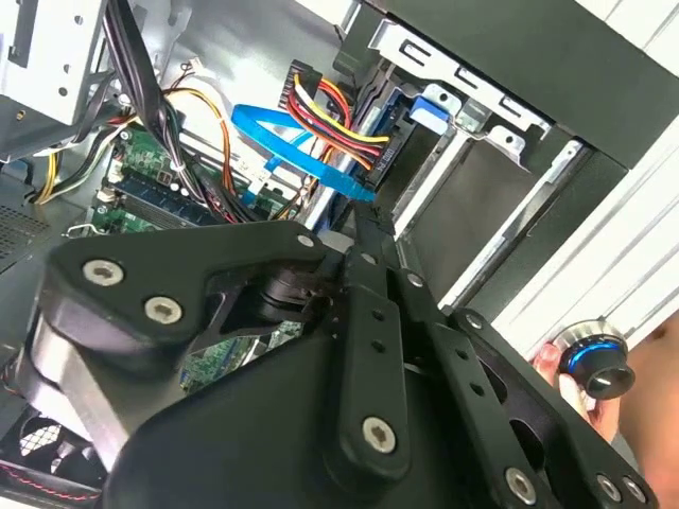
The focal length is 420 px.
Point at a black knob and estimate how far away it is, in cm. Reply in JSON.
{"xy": [595, 349], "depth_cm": 41.0}
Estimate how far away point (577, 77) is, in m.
0.159
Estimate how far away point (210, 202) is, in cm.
29.5
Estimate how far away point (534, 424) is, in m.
0.097
